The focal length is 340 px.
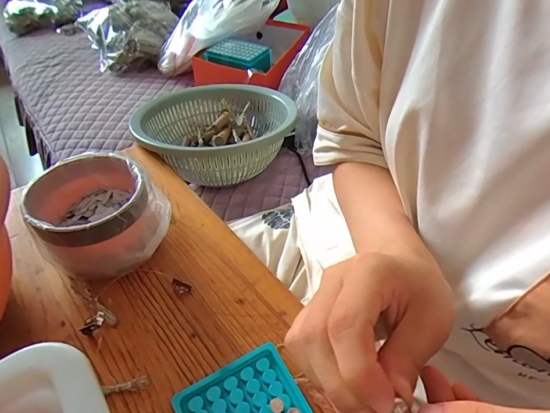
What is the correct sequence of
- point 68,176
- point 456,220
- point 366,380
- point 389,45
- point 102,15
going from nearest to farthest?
point 366,380 → point 456,220 → point 389,45 → point 68,176 → point 102,15

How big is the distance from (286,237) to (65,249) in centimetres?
23.7

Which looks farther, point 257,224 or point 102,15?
point 102,15

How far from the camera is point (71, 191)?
392mm

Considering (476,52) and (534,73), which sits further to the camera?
(476,52)

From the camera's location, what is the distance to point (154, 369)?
30.5 centimetres

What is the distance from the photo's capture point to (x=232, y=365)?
298 mm

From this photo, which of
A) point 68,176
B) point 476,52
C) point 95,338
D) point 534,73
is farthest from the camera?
point 68,176

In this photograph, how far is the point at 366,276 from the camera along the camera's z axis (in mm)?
157

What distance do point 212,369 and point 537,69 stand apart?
317 mm

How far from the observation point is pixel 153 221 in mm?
381

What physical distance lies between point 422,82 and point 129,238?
0.303 meters

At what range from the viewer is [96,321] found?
322 millimetres

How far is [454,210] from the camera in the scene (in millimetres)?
221

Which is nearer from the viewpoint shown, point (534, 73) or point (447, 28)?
point (534, 73)

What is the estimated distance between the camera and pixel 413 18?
23.1cm

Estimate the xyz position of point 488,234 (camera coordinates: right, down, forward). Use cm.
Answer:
(13.4, 1.8, 21.4)

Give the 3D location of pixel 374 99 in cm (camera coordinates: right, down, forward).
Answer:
(8.5, -9.1, 28.8)

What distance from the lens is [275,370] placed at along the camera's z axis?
0.298 metres

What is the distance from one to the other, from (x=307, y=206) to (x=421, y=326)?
292 mm

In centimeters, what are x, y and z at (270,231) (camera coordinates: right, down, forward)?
(-0.6, 3.2, 43.1)

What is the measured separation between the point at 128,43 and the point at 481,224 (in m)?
0.909

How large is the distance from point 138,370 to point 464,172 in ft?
1.008
